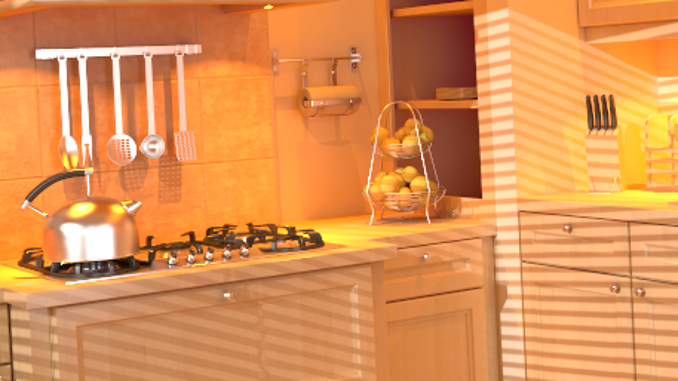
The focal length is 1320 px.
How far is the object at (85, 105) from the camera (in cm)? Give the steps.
Edge pixels: (82, 55), (87, 168)
Physical span: about 31.7 cm
Apparent span = sqrt((87 - 82)^2 + (168 - 55)^2) = 113 px
Depth = focal length * physical span / apparent span = 1320 * 31.7 / 113 = 370.3 cm
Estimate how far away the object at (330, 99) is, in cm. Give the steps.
Edge pixels: (299, 102), (361, 99)
Physical span: about 20.2 cm
Apparent span = sqrt((361 - 299)^2 + (102 - 99)^2) = 62 px
Depth = focal length * physical span / apparent span = 1320 * 20.2 / 62 = 430.1 cm
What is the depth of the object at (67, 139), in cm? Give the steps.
Edge pixels: (58, 58), (73, 168)
Physical span: about 31.0 cm
Apparent span = sqrt((73 - 58)^2 + (168 - 58)^2) = 111 px
Depth = focal length * physical span / apparent span = 1320 * 31.0 / 111 = 368.6 cm
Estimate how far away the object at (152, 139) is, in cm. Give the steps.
Edge pixels: (151, 54), (151, 159)
Physical span: about 30.4 cm
Apparent span = 159 - 54 = 105 px
Depth = focal length * physical span / apparent span = 1320 * 30.4 / 105 = 382.2 cm
